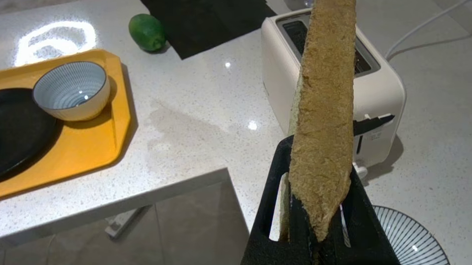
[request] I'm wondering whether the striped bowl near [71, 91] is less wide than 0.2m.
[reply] yes
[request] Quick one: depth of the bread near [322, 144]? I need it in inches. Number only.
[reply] 3.5
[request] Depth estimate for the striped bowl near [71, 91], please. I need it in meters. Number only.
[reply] 0.572
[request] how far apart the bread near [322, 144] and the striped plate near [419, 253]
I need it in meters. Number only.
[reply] 0.389
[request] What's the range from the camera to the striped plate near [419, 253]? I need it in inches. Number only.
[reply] 16.4
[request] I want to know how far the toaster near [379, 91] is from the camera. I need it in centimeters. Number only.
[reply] 37.3
